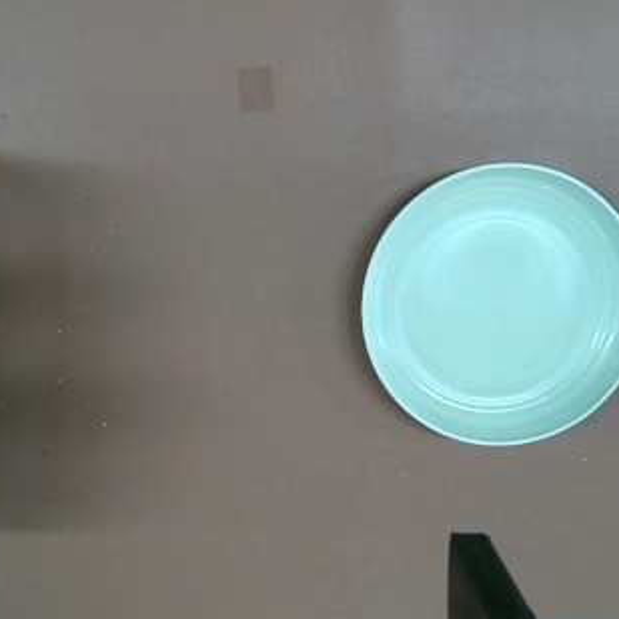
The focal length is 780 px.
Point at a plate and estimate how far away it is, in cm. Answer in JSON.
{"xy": [503, 301], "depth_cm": 55.2}
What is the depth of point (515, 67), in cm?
54.1
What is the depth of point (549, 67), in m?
0.54
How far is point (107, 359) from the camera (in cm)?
56.2
